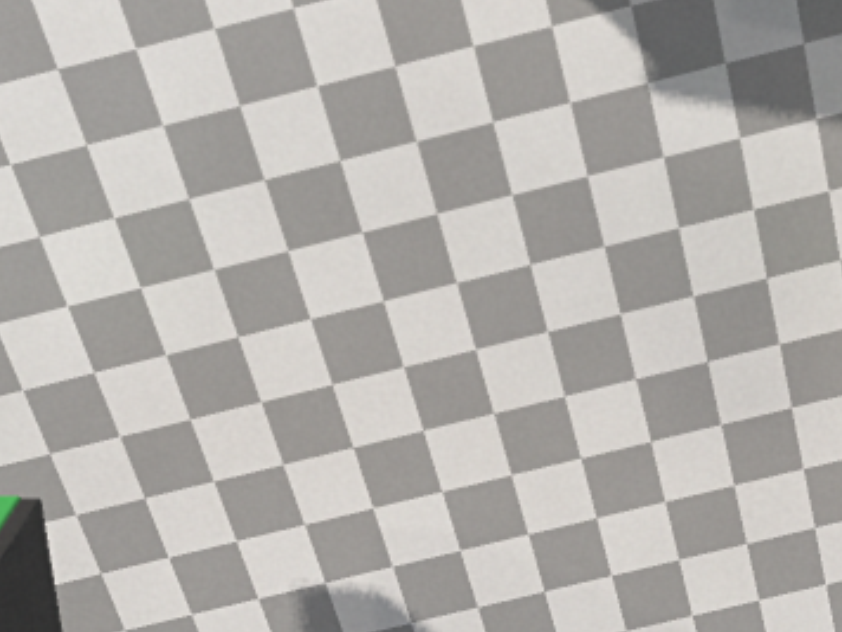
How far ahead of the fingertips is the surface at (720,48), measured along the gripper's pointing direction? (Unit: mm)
24 millimeters
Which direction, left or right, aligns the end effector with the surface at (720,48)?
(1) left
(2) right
(2) right
